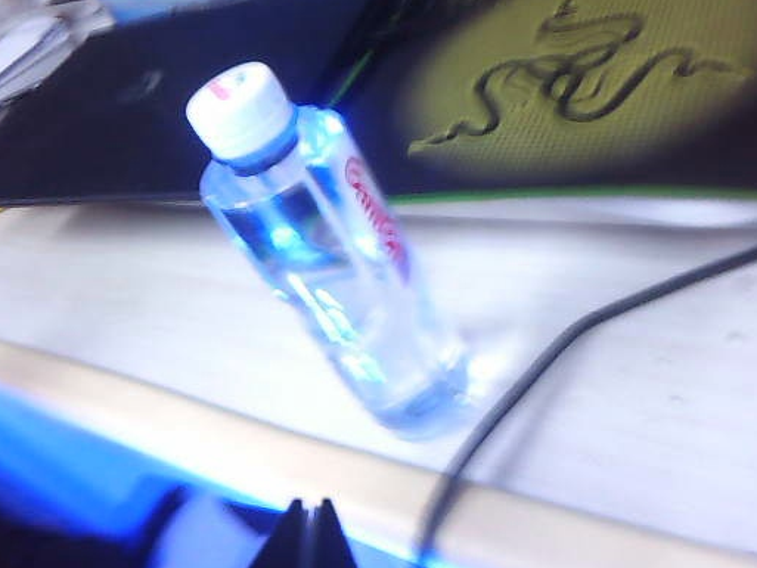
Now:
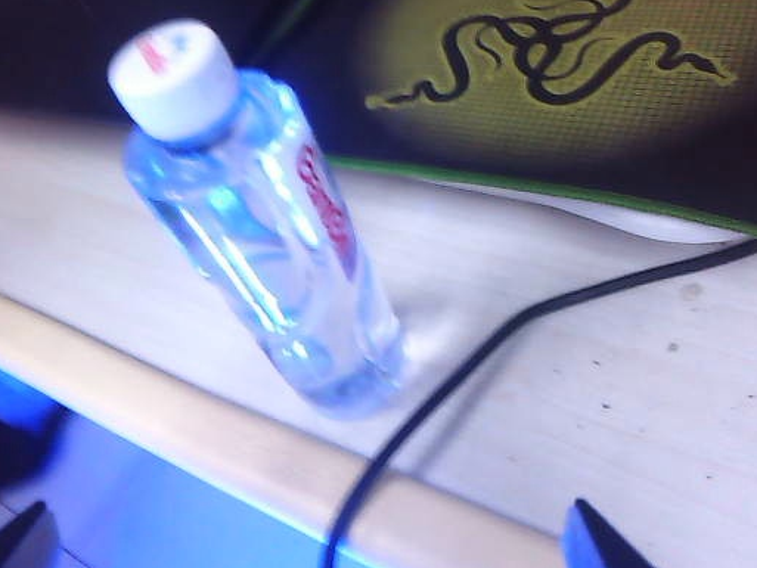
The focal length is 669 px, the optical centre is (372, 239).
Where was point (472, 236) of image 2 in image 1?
[526, 261]
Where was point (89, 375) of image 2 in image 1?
[178, 428]
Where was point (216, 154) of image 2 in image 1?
[275, 168]
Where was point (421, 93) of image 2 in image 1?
[459, 132]
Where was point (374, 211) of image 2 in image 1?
[432, 252]
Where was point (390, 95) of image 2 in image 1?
[432, 138]
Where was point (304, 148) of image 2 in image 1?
[352, 159]
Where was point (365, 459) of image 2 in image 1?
[442, 473]
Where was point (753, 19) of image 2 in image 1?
out of view
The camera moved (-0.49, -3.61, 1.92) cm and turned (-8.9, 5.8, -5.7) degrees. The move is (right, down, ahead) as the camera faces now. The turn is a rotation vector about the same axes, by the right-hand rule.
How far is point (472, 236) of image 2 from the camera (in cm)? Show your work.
Match in image 1: (526, 261)
Lens distortion: small
With the camera's turn undone = (526, 261) rotated by (8.9, -5.8, 5.7) degrees = (459, 169)
Disparity in y = 169 − 236 = -67 px
Pixels from centre = 169 − 239 = -70 px
Depth = (focal length × move down − pixels from centre × move ahead) / disparity = (669 × (-3.61) − (-70) × 1.92) / (-67) = (-2415.09 − (-134.4)) / (-67) = -2280.69 / (-67) = 34.0 cm
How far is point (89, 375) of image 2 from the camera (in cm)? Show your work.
Match in image 1: (178, 428)
Lens distortion: small
With the camera's turn undone = (178, 428) rotated by (8.9, -5.8, 5.7) degrees = (96, 301)
Disparity in y = 301 − 375 = -74 px
Pixels from centre = 301 − 239 = 62 px
Depth = (focal length × move down − pixels from centre × move ahead) / disparity = (669 × (-3.61) − 62 × 1.92) / (-74) = (-2415.09 − 119.04) / (-74) = -2534.13 / (-74) = 34.2 cm
